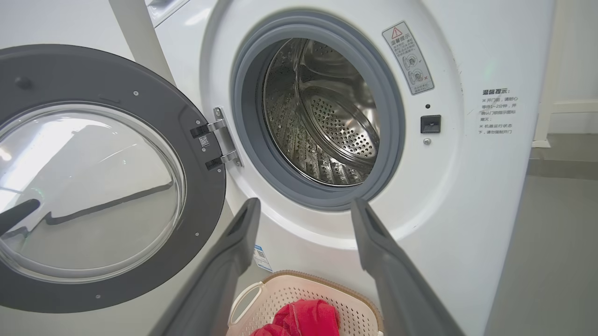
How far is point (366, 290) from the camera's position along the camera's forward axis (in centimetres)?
44.0

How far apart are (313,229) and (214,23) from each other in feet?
1.365

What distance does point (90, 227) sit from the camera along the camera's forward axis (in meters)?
0.357

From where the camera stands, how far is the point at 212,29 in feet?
1.206

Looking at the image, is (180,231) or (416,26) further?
(180,231)

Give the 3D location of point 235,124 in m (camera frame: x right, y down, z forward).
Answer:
(-0.125, -0.084, 0.454)

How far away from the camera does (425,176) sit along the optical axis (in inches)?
11.68

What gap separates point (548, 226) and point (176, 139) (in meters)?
0.927

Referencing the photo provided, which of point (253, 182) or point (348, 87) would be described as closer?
point (253, 182)

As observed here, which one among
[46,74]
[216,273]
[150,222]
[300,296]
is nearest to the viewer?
[216,273]

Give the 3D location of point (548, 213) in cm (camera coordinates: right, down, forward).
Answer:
(69.9, 13.2, 60.0)

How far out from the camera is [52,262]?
1.096 ft

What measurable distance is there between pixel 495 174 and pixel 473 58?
0.123 m

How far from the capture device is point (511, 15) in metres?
0.177

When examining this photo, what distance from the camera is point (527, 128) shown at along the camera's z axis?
0.205m

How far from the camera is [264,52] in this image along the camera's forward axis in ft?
1.205

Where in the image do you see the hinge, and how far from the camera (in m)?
(225,138), 0.476 m

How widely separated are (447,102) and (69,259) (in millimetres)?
584
